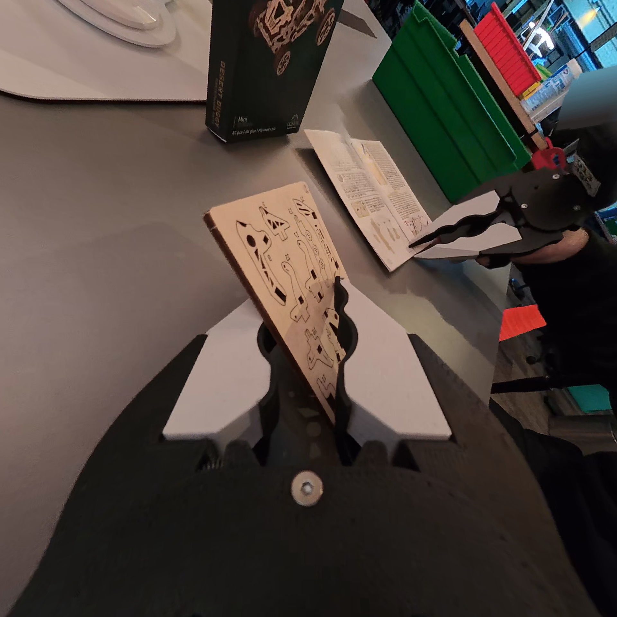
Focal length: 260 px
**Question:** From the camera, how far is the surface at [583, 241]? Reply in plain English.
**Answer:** From the viewpoint of this photo, the surface at [583, 241] is 0.290 m away.

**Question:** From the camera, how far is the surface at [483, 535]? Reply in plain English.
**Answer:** From the viewpoint of this photo, the surface at [483, 535] is 0.043 m away.

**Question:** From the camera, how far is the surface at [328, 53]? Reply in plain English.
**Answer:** From the viewpoint of this photo, the surface at [328, 53] is 0.394 m away.

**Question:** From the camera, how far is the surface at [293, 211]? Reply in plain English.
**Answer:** From the viewpoint of this photo, the surface at [293, 211] is 0.127 m away.

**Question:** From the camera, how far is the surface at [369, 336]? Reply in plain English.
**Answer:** From the viewpoint of this photo, the surface at [369, 336] is 0.092 m away.

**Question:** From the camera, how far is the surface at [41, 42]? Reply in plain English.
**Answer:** From the viewpoint of this photo, the surface at [41, 42] is 0.148 m away.

